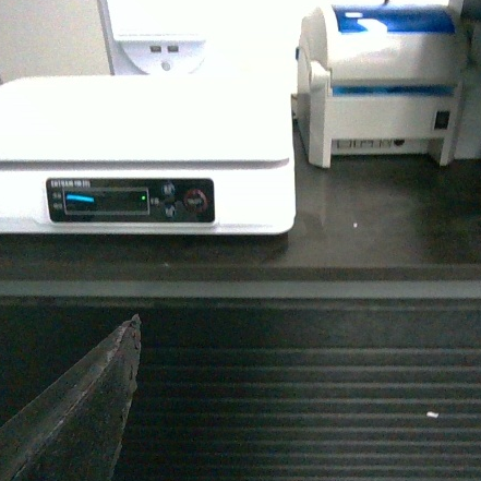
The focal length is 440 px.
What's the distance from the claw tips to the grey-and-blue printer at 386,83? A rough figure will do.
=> About 17 inches from the grey-and-blue printer at 386,83.
